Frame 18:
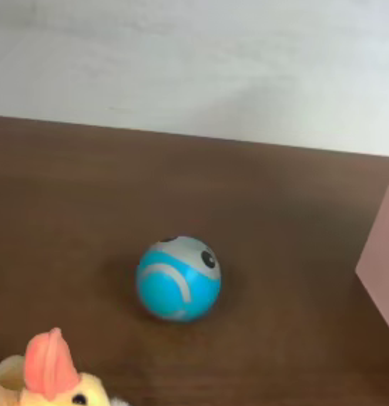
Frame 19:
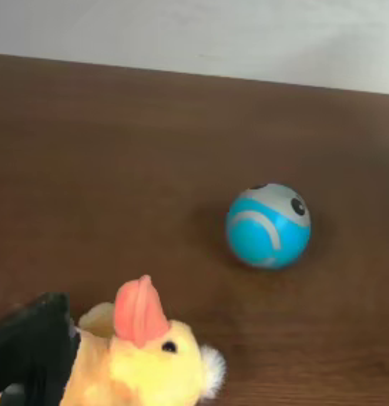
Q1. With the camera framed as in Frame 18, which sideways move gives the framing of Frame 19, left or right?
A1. left

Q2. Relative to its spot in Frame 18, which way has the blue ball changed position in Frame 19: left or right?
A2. right

